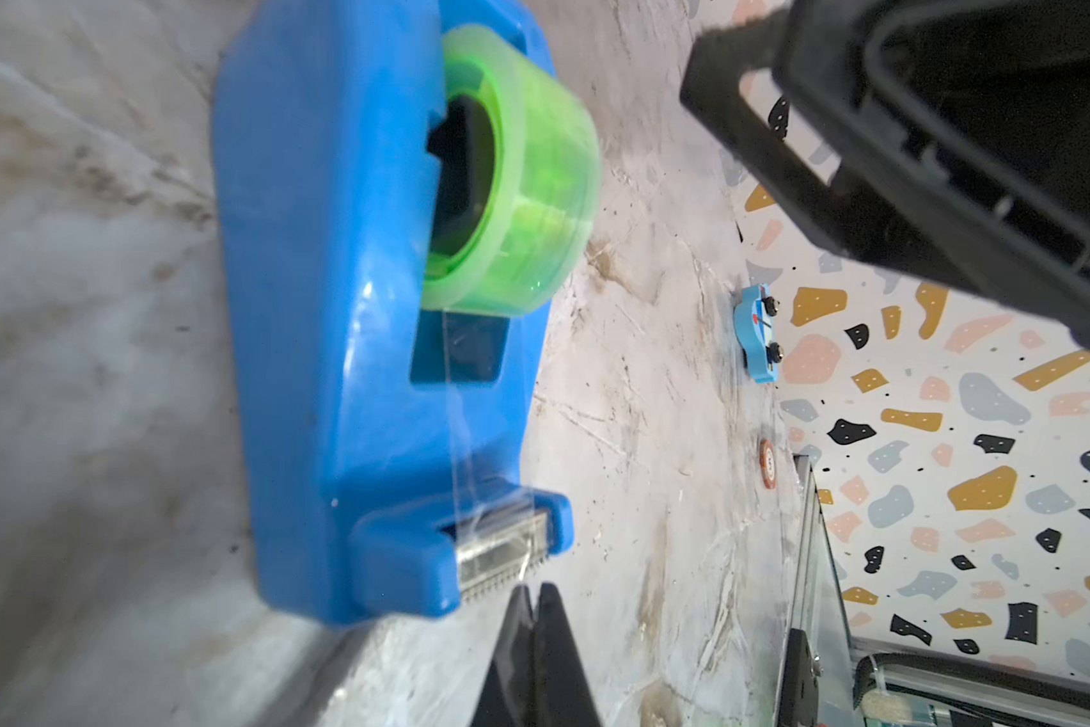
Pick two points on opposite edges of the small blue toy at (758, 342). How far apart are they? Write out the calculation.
True size ≈ 7.7 cm
Edge pixels: (754, 286), (762, 383)
Size in pixels = √((762 − 754)² + (383 − 286)²) = 97 px
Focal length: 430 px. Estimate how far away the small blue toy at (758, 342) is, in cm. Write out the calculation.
Distance from the camera = focal length × true size / size in pixels = 430 × 7.7 / 97 = 34.1 cm
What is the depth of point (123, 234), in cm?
7.3
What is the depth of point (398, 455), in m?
0.08
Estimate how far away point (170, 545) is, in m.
0.07
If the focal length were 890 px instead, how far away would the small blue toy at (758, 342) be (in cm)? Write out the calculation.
Distance from the camera = focal length × true size / size in pixels = 890 × 7.7 / 97 = 70.6 cm
